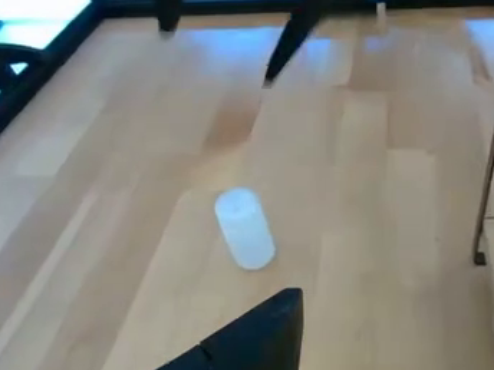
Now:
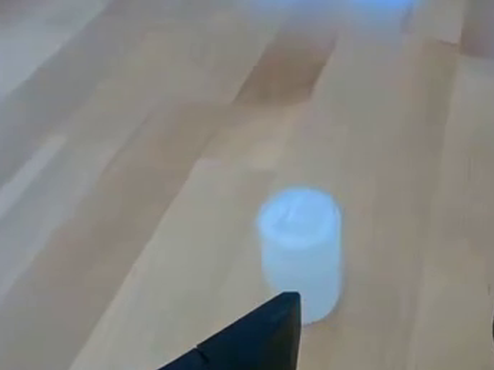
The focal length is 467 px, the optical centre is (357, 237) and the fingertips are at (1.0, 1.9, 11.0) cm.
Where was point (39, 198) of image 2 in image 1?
[87, 233]
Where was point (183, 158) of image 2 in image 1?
[172, 192]
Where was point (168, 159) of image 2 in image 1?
[163, 194]
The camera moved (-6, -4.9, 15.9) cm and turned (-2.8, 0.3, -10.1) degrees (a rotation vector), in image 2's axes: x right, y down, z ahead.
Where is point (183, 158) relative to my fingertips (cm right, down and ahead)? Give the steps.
Same point in image 1: (172, 192)
Lens distortion: small, but there's too little parallax to triangulate reliably
Depth by eye ≈ 27.9 cm
Right of the camera = (x - centre x) × depth / focal length = (183 - 357) × 27.9 / 467 = -10.4 cm
Down from the camera = (y - centre y) × depth / focal length = (158 - 237) × 27.9 / 467 = -4.7 cm
From the fingertips = (right, down, depth) - fingertips = (-10.4, -4.7, 27.9) - (1.0, 1.9, 11.0) = (-11.4, -6.6, 16.9) cm
If I closed now, would that point be between the fingertips? no
